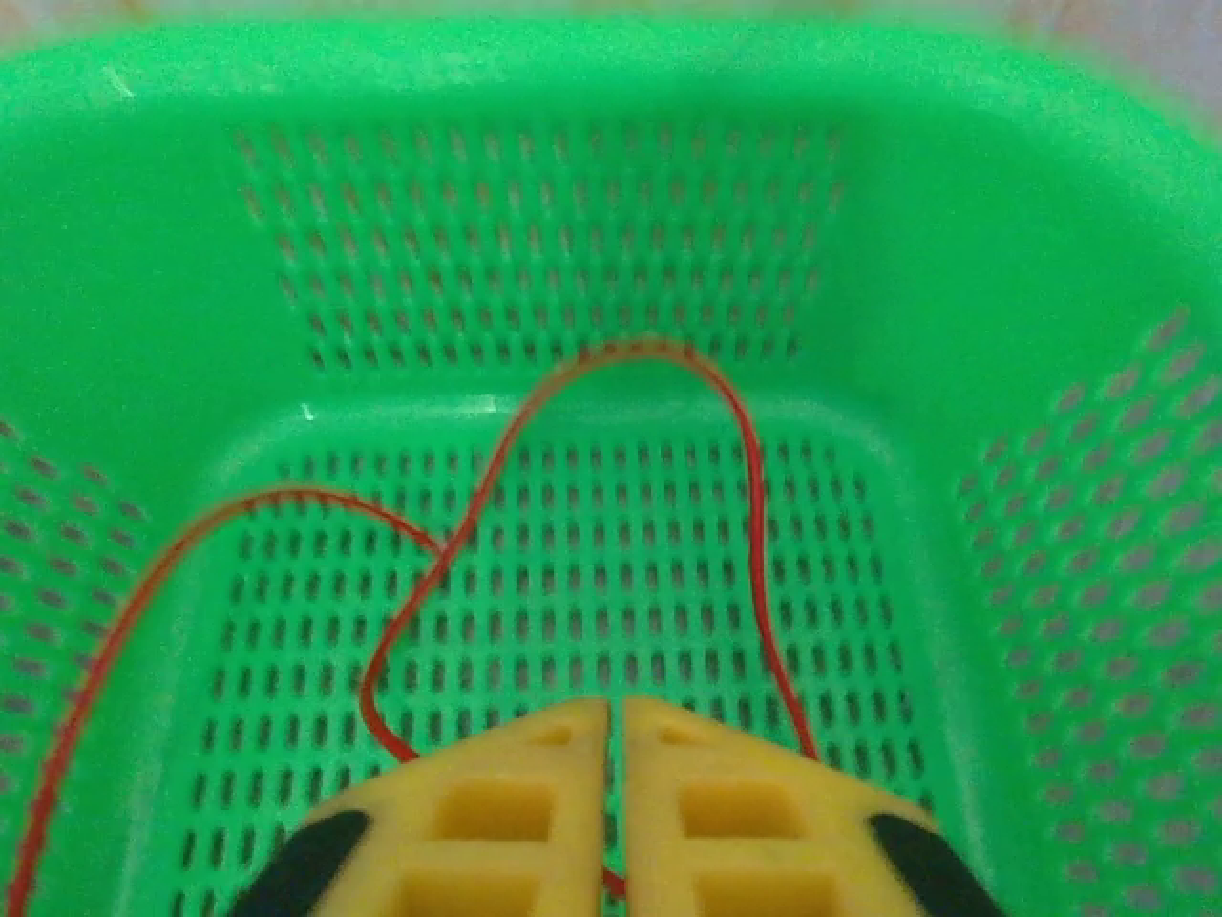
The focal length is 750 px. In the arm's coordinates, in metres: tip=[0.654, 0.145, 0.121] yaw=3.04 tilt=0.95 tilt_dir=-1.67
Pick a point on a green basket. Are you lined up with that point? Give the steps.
Green basket: at (302, 249)
Spot straight below the gripper: (622, 789)
Gap right in the image ≈ -0.072 m
Gap up in the image ≈ 0.108 m
Image right, in the arm's axes = (cos(yaw), sin(yaw)) = (cos(3.04), sin(3.04)) = (-0.995, 0.101)
Image up, in the arm's axes = (-sin(yaw), cos(yaw)) = (-0.101, -0.995)
Move = gap right × image right + gap up × image up = -0.072 × (-0.995, 0.101) + 0.108 × (-0.101, -0.995) = (0.061, -0.115) m
Goal = tip + move = (0.654, 0.145) + (0.061, -0.115) = (0.715, 0.030) m
Distance to move = √(0.061² + (-0.115)²) = 0.130 m
Lined up (within 0.02 m)? 0.130 ≥ 0.02, so no
